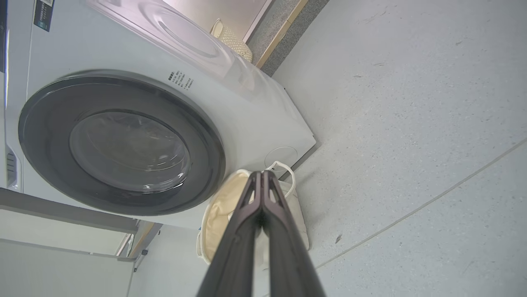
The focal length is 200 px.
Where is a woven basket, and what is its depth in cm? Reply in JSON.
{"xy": [233, 39], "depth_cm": 104.0}
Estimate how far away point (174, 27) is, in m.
0.54
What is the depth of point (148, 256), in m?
1.86
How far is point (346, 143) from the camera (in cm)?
59.0
